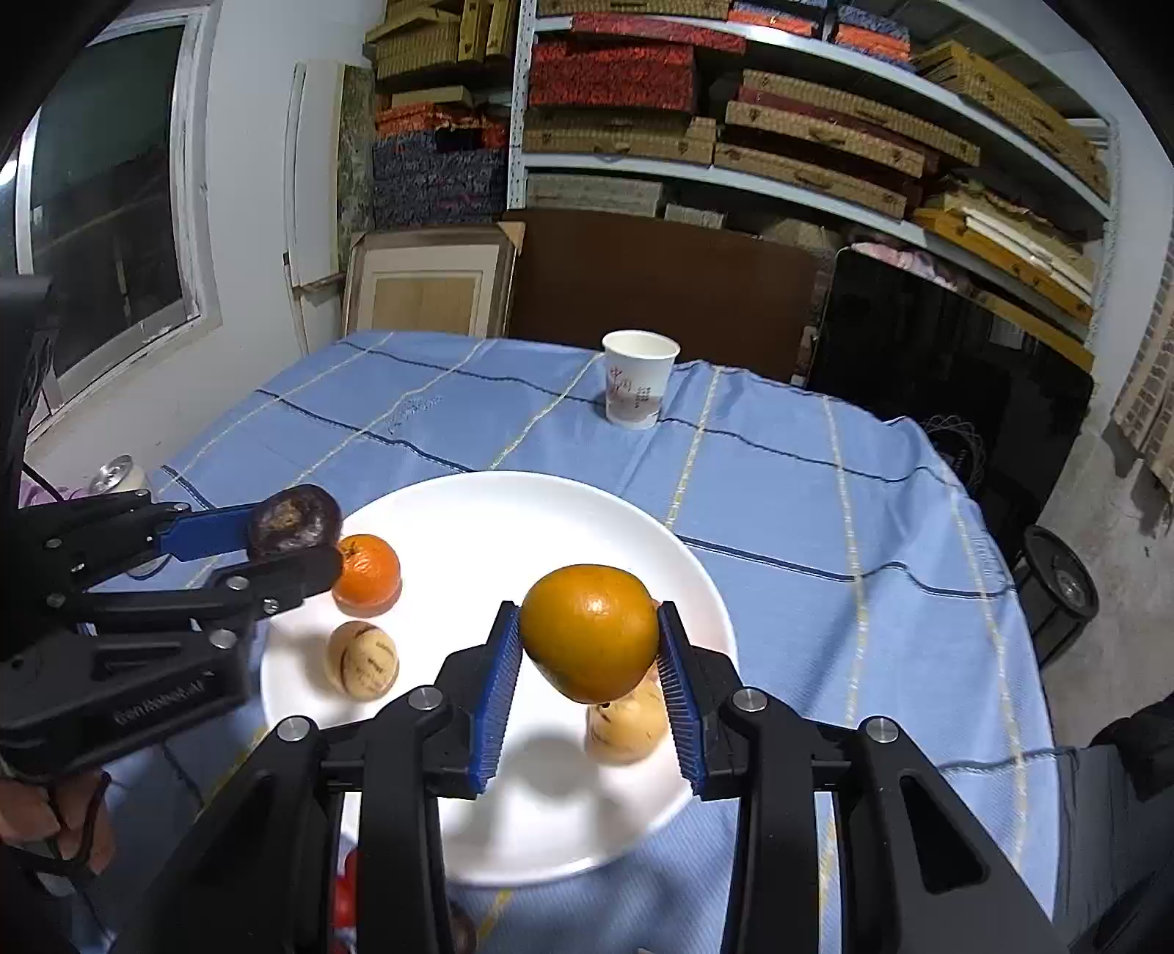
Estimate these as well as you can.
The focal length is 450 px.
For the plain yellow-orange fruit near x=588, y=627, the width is 1.3 inches.
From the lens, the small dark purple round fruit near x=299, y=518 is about 5.6 inches away.
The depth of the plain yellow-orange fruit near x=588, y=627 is 4.1 inches.
